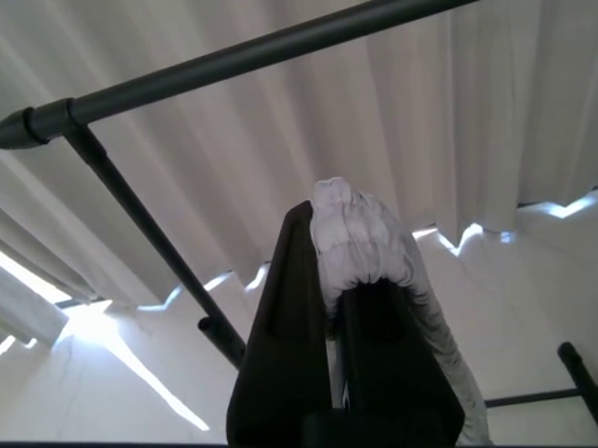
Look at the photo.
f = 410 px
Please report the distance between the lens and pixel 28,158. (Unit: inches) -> Approx. 46.5 in.
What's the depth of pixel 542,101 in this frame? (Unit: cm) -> Approx. 116.0 cm.
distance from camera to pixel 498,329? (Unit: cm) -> Approx. 128.0 cm.
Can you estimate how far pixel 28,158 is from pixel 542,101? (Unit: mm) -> Approx. 1507 mm.
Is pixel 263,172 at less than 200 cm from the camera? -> Yes.
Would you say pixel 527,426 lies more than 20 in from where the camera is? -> Yes.
